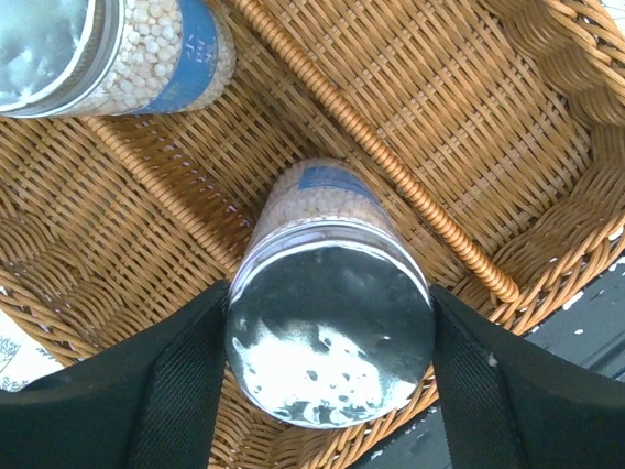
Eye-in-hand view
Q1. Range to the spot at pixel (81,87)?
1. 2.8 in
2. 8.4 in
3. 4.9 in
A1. 3

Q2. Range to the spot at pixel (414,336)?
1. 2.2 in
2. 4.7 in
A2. 2

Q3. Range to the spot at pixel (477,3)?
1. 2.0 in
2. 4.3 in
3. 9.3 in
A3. 3

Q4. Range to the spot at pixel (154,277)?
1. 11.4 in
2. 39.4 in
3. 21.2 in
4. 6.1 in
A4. 1

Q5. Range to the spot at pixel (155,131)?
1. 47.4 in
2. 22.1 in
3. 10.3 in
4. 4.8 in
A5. 3

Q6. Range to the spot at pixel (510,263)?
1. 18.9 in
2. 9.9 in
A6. 2

